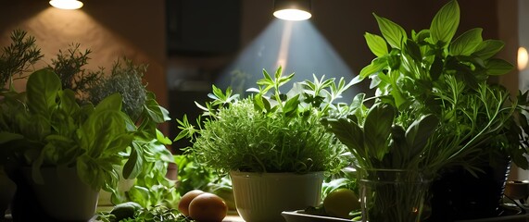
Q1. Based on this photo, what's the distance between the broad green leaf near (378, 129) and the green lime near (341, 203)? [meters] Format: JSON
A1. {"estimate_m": 0.179}

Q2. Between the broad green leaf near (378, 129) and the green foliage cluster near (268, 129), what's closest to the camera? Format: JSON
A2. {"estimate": "broad green leaf"}

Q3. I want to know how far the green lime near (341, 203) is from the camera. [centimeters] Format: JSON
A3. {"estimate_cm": 134.7}

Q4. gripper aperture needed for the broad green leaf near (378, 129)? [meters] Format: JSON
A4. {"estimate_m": 0.037}

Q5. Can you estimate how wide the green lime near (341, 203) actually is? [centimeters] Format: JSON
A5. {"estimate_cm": 5.5}

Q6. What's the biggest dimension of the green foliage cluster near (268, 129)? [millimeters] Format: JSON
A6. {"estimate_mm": 265}

